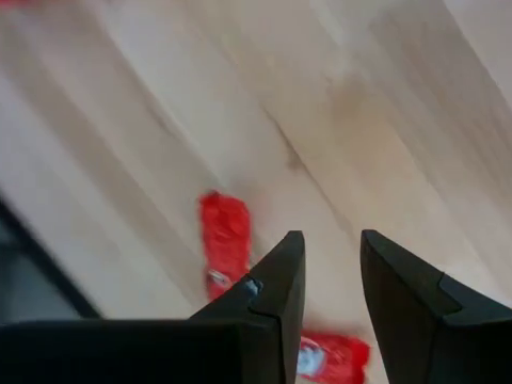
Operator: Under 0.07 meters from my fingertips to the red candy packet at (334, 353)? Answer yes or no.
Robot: No.
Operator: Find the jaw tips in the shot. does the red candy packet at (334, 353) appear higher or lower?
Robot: Lower.
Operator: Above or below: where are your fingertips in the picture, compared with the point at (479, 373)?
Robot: Above.
